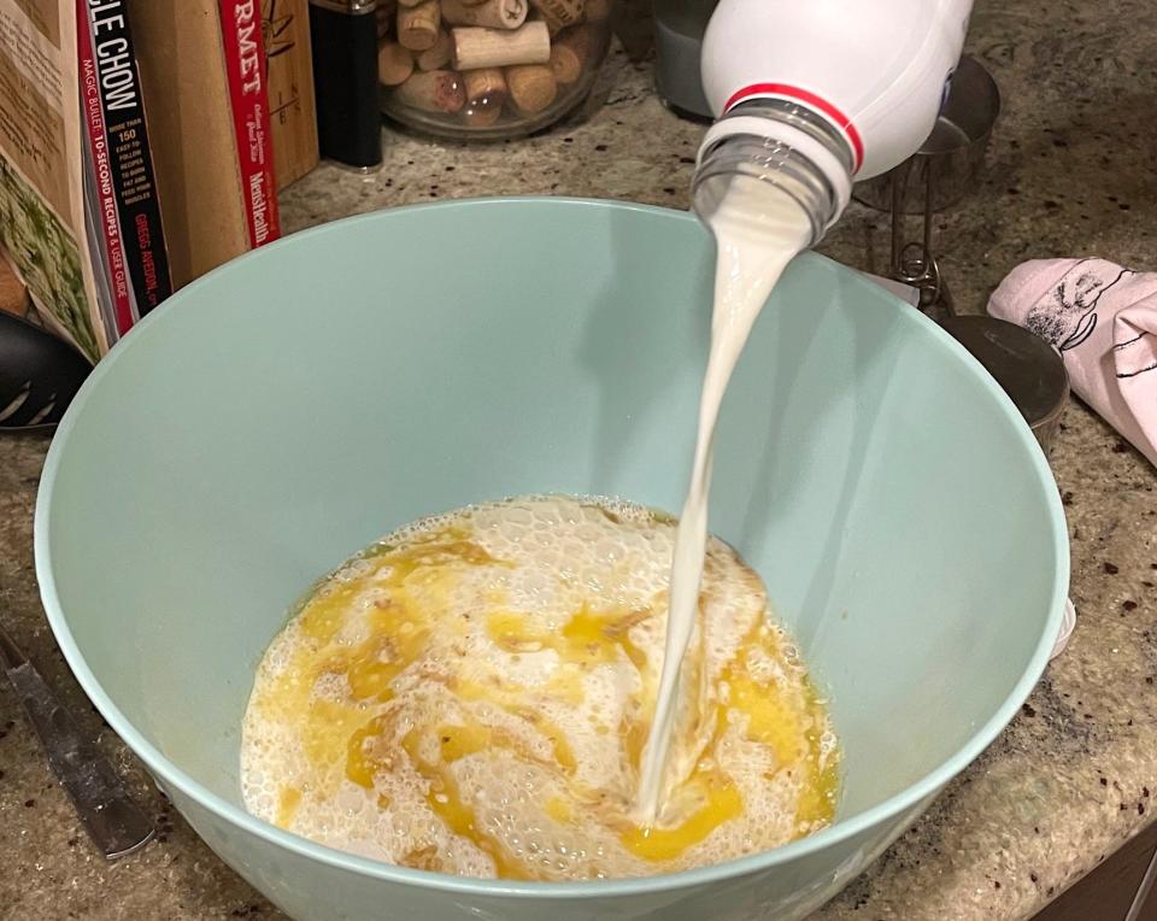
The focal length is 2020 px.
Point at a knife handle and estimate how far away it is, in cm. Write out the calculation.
Position in the image: (83, 769)
Edge pixels: (16, 668), (134, 849)
Size in the image = √((134 - 16)² + (849 - 668)²) = 216 px
Physical size ≈ 7.0 cm
Distance from the camera = focal length · physical size / size in the image = 2020 · 7.0 / 216 = 65.5 cm
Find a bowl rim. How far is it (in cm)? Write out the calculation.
Position in the image: (540, 890)
Edge pixels: (41, 586), (1046, 658)
Size in the image = √((1046 - 41)² + (658 - 586)²) = 1008 px
Physical size ≈ 26.6 cm
Distance from the camera = focal length · physical size / size in the image = 2020 · 26.6 / 1008 = 53.3 cm
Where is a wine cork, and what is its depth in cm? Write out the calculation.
Position in the image: (500, 46)
Edge pixels: (454, 50), (550, 42)
Size in the image = √((550 - 454)² + (50 - 42)²) = 96 px
Physical size ≈ 4.0 cm
Distance from the camera = focal length · physical size / size in the image = 2020 · 4.0 / 96 = 84.2 cm
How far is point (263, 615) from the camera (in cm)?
72.8
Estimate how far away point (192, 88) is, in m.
0.710
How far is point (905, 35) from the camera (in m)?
0.610
